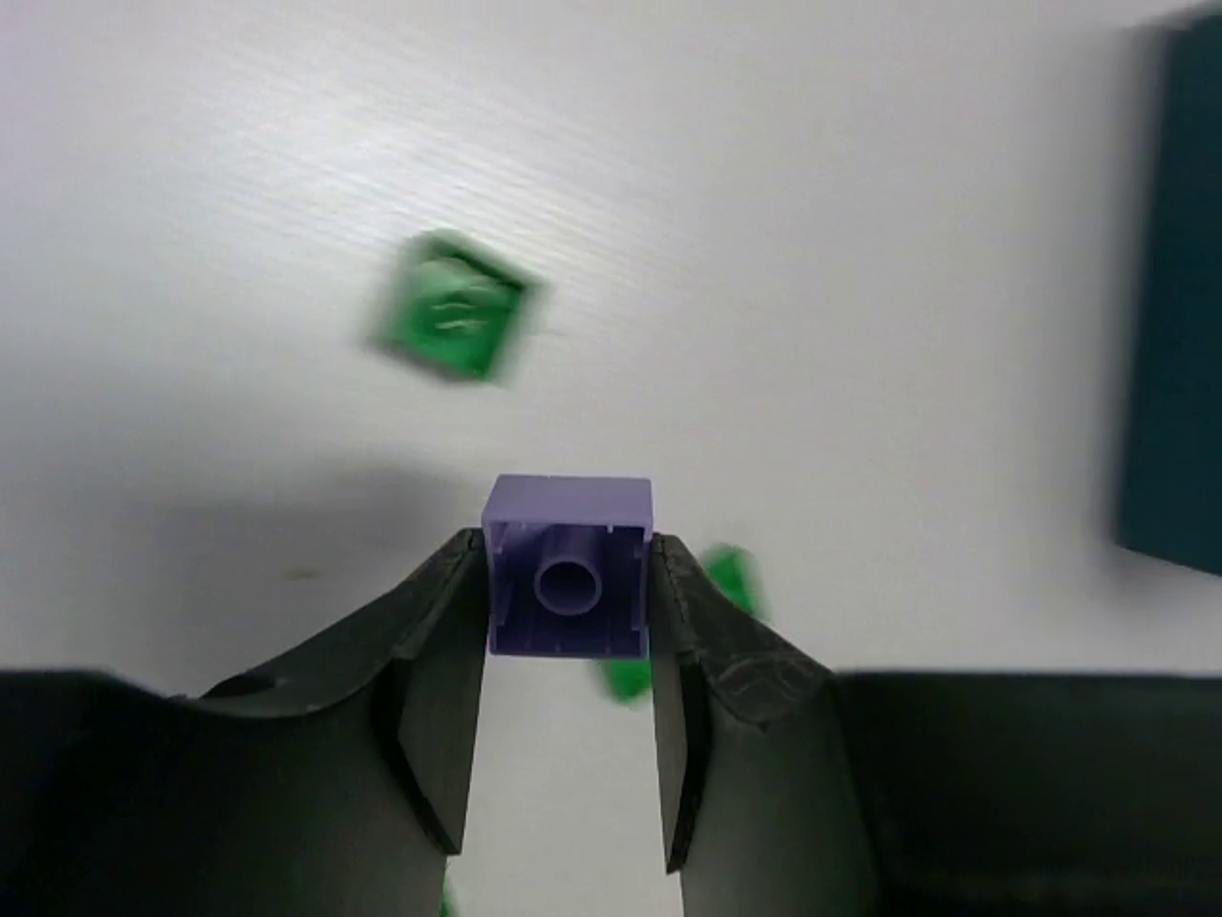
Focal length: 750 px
Going from the lilac lego at (566, 539) to the green lego at (455, 314), what are the camera-frame left/right, up/down and forward/back distances? I need it in cm. Count left and up and forward as positive.
Answer: 3.3, 5.5, 6.8
Hey, can you tell me if the green lego at (455, 314) is wider than 2 cm?
Answer: Yep
